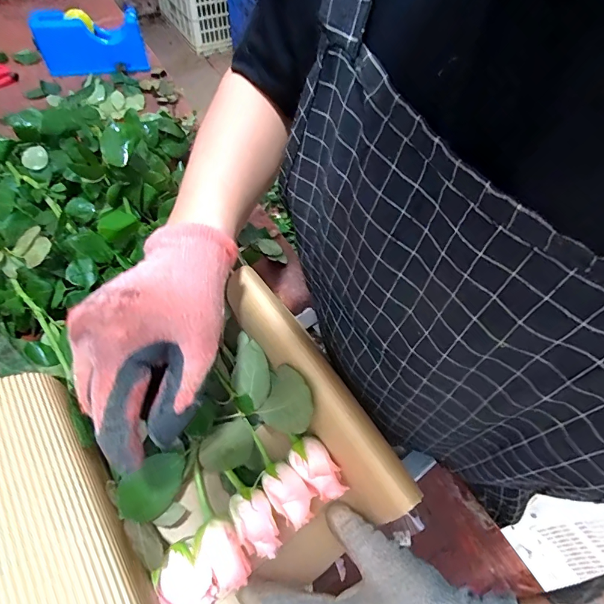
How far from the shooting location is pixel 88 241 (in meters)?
0.377

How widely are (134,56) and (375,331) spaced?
0.913m

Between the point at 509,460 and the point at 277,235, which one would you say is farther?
the point at 277,235

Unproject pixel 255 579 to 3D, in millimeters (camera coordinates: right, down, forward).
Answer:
(-32, 191, 277)

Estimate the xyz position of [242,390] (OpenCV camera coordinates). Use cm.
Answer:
(-5.0, 7.4, 32.9)

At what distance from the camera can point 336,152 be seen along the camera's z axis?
0.214m

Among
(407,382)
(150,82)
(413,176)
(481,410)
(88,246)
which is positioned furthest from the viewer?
(150,82)

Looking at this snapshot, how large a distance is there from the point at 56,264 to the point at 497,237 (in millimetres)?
411

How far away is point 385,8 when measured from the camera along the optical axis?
0.166 m

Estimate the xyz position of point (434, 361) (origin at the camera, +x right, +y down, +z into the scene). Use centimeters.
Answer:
(7.2, 3.2, 21.2)

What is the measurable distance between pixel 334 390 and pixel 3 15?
5.178 feet

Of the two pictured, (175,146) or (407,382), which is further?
(175,146)

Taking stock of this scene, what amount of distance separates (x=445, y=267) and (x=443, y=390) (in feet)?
0.252

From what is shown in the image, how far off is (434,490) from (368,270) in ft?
0.937

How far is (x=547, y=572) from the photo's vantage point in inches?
42.35

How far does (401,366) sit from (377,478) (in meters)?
0.076

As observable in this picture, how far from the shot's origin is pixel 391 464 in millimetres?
251

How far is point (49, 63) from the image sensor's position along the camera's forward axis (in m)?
0.835

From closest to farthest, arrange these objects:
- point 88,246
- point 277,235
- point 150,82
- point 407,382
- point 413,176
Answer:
point 413,176 → point 407,382 → point 88,246 → point 277,235 → point 150,82

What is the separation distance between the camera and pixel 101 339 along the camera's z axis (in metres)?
0.195

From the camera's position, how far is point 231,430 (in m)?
0.307

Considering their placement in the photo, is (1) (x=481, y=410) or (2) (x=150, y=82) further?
(2) (x=150, y=82)

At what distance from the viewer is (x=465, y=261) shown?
173mm
